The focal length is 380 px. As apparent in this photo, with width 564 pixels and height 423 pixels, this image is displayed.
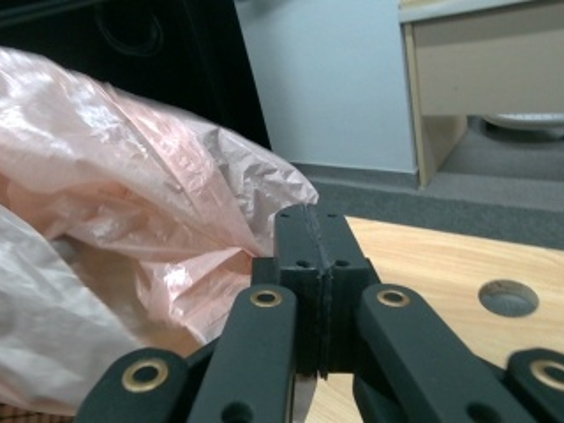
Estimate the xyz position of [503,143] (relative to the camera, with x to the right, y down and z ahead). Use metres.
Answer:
(1.035, -0.318, 1.813)

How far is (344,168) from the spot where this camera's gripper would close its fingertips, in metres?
1.814

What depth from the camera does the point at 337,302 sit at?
81mm

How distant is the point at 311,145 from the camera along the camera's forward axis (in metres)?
1.928

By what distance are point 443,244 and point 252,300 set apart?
0.441 meters

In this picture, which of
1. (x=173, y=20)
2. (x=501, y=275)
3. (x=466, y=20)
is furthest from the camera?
(x=173, y=20)

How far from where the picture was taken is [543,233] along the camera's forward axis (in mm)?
1274

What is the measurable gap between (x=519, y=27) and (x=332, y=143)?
85.4cm

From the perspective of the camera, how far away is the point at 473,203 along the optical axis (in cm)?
150.1

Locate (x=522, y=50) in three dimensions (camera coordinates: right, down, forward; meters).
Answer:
(0.749, -0.503, 1.206)

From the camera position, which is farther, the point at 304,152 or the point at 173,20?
the point at 304,152

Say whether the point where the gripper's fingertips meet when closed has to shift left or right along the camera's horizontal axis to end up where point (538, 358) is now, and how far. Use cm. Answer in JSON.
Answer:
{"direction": "right", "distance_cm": 3.3}

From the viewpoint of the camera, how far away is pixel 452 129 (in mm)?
1855

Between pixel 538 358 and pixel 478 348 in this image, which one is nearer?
pixel 538 358

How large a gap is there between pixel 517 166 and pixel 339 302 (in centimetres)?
184.3

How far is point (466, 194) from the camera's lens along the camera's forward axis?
156.2 centimetres

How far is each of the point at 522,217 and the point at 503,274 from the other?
114.3 centimetres

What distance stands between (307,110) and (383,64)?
43.2 cm

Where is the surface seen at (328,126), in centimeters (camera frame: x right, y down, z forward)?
(21.7, -39.9, 179.6)

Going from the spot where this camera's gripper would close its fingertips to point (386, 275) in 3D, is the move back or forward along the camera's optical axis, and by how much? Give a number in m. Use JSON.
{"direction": "forward", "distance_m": 0.329}

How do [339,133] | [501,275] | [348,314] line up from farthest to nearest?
[339,133] → [501,275] → [348,314]

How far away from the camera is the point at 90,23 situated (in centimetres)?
134.0

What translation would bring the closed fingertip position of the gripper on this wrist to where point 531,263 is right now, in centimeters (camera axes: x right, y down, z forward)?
(25.5, 4.6, 29.2)

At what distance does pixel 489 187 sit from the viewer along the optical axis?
1.559 metres

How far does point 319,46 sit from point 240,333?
1686 mm

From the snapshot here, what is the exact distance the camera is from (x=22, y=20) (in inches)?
43.91

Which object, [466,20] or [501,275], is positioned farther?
[466,20]
